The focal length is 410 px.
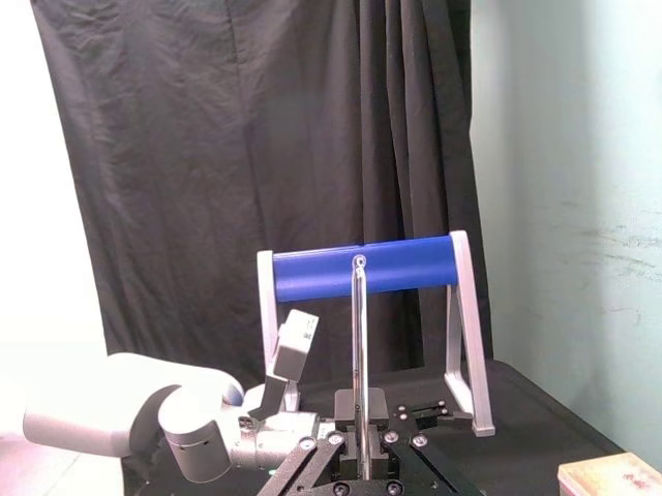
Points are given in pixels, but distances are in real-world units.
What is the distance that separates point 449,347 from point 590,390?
52.1cm

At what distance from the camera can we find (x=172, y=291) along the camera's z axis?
142.2cm

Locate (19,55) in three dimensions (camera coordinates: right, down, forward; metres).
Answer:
(-1.112, -0.703, 1.424)

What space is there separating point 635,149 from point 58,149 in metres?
1.705

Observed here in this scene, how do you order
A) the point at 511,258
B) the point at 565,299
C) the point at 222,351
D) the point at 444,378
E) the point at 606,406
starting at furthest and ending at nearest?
the point at 222,351
the point at 511,258
the point at 565,299
the point at 606,406
the point at 444,378

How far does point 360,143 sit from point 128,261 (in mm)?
931

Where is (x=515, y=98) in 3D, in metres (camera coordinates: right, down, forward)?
(0.484, -0.419, 1.085)

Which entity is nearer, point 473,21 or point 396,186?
point 396,186

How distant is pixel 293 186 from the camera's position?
1.254 metres

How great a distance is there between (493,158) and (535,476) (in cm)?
97.7

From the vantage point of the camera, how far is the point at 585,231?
2.924ft

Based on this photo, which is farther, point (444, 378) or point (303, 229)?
point (303, 229)

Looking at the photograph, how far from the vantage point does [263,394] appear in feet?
1.121

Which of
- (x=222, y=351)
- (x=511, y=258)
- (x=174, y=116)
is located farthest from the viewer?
(x=222, y=351)

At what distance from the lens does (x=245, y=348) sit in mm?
1383

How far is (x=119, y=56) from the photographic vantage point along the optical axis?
4.391ft

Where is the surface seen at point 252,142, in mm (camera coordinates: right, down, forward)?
(-255, -349, 1261)

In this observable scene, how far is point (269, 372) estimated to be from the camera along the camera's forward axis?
0.324 m

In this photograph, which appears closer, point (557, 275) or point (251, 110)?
point (557, 275)

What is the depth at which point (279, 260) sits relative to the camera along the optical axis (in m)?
0.577

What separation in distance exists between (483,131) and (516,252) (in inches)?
15.68

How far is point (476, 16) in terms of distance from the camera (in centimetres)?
122.1

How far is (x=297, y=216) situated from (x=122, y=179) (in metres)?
0.652
